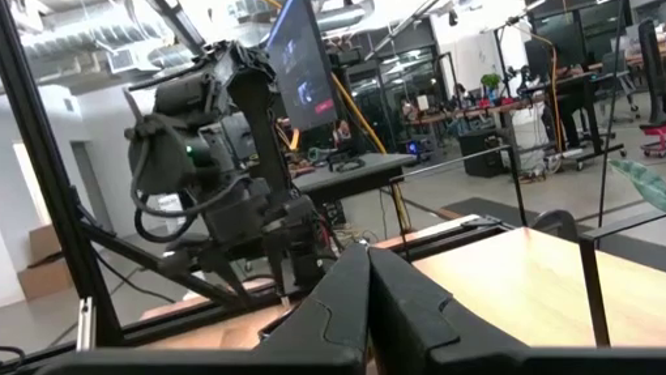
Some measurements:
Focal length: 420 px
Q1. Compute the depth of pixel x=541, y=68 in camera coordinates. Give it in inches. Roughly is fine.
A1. It's roughly 164 in from the lens.

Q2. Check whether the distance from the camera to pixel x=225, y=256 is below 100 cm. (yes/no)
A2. yes

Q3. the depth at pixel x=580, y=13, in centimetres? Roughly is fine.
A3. Roughly 415 cm.

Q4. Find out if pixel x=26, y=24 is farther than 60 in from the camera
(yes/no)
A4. yes

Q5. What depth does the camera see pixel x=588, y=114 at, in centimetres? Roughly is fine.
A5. Around 392 cm.

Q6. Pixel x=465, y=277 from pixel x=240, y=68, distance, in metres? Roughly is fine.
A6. It comes to 0.46 m.

